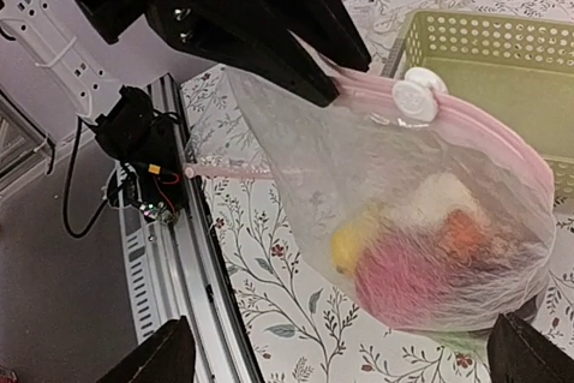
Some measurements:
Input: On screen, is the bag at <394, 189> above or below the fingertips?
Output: above
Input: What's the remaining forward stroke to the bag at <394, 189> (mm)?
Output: 78
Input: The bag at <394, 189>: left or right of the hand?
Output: right
